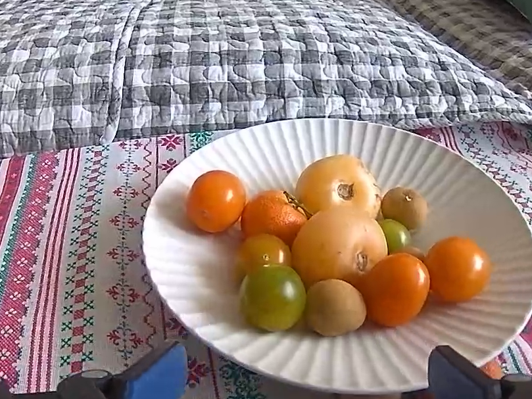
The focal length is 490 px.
### If I push the patterned cloth seen at (6, 267) from its left side, will it move away from the centre or toward the centre of the photo?
toward the centre

### A puck slides from the patterned cloth seen at (6, 267) horizontally toward the right border of the image. Will it go over the image's central vertical line?
yes

